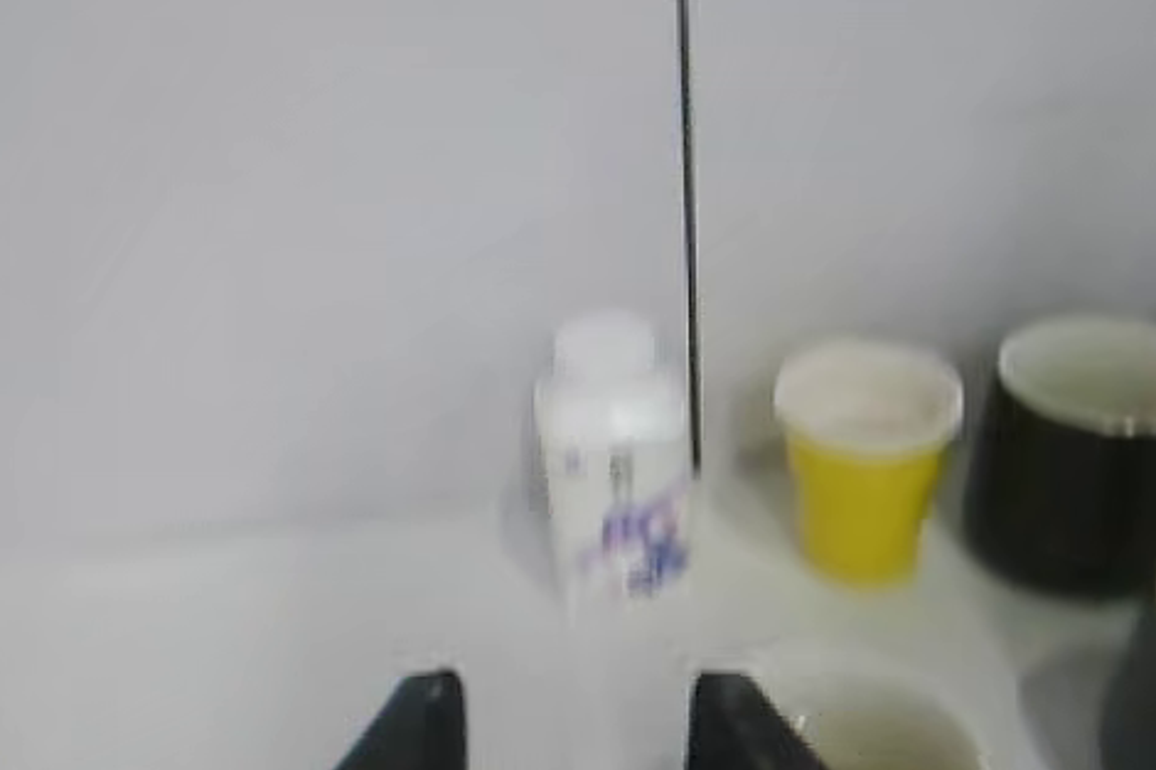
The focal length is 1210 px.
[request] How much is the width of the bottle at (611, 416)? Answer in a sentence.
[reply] Measured across, the bottle at (611, 416) comes to 5.8 cm.
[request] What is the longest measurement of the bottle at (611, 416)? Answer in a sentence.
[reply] The object referred to as the bottle at (611, 416) is roughly 12.1 cm long.
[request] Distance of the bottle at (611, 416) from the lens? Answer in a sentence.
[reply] From the viewpoint of this photo, the bottle at (611, 416) is 46.2 cm away.
